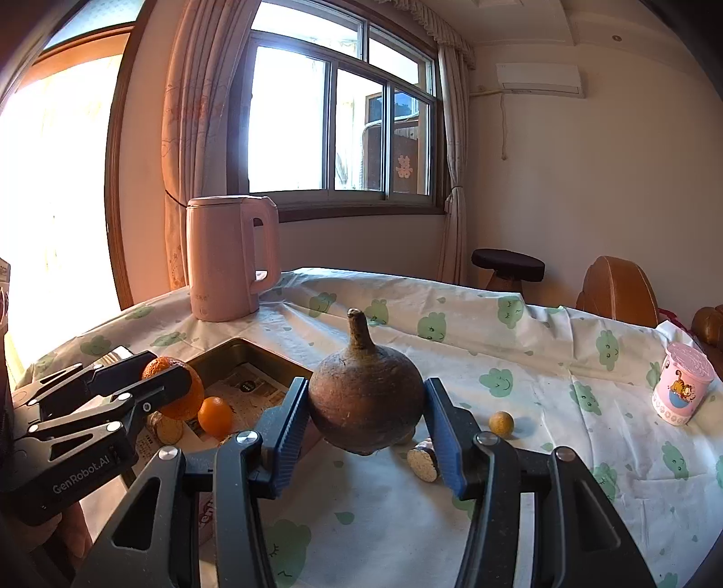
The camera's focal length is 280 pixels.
If the arm is centered on the brown gourd-shaped fruit at (367,391) and needs to be centered on the pink kettle, does it move right or left in the camera view?

left

Switching sharp focus from the brown gourd-shaped fruit at (367,391) to the pink kettle, should the focus distance move nearer or farther?

farther

Suppose the picture is mirrored top-to-bottom. Is the brown gourd-shaped fruit at (367,391) then to the right or left of the smaller orange at (214,415)?

right

Once the picture is rotated 180 degrees, which would have the larger top-origin y pixel value, the pink kettle or the smaller orange at (214,415)?

the pink kettle

Which way should the camera pan to push the smaller orange at (214,415) out of the frame as quickly as possible: right or left?

right

Is the pink kettle less or more of a hazard to an arm working on the left side of the view than to one on the right?

more

